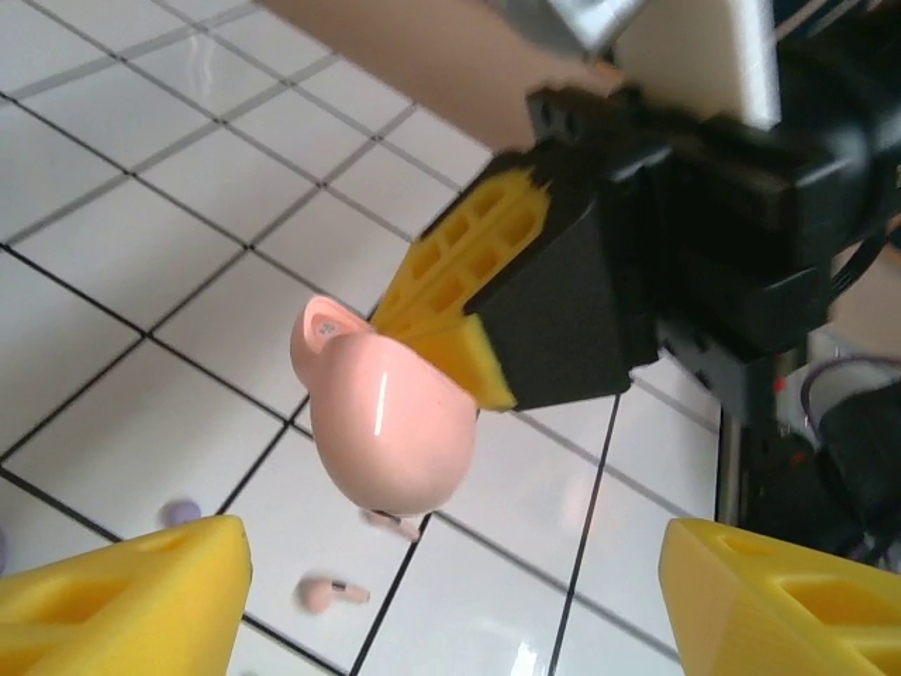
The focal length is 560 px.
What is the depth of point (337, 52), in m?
0.596
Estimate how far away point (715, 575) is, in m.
0.074
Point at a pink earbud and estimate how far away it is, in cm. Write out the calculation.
Pixel: (317, 590)
Edges: (300, 595), (369, 595)
Span in the image = 369 - 300 = 69 px
True span ≈ 3.5 cm
Depth = focal length · true span / span in the image = 560 · 3.5 / 69 = 28.4 cm
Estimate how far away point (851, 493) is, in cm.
35.2
